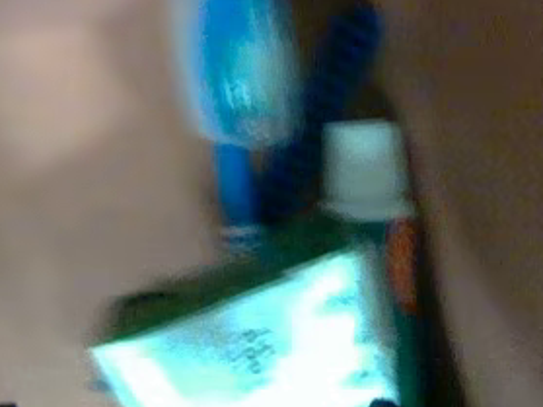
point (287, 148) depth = 15.5 cm
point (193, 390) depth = 11.9 cm
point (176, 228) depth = 16.6 cm
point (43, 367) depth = 16.1 cm
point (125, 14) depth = 16.1 cm
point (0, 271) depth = 15.8 cm
